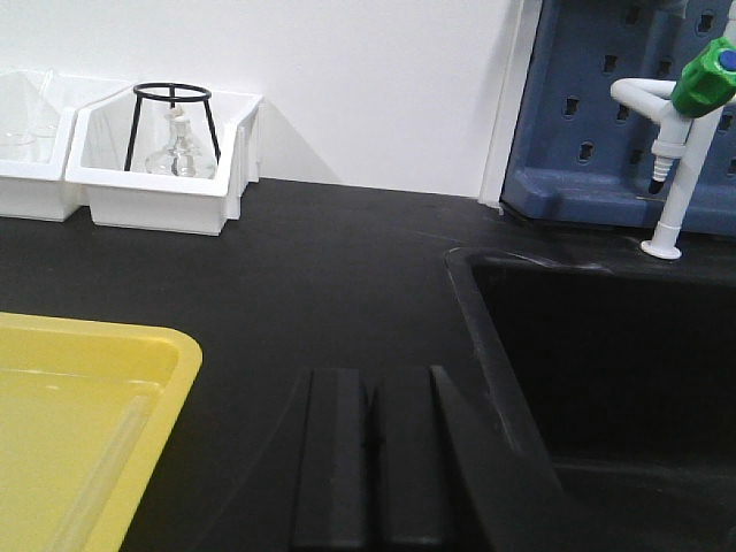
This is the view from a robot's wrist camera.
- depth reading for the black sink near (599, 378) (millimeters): 674
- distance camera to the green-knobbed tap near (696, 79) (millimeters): 417
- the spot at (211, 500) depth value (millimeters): 301
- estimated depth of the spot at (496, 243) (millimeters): 667
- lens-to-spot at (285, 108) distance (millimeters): 759
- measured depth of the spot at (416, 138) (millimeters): 779
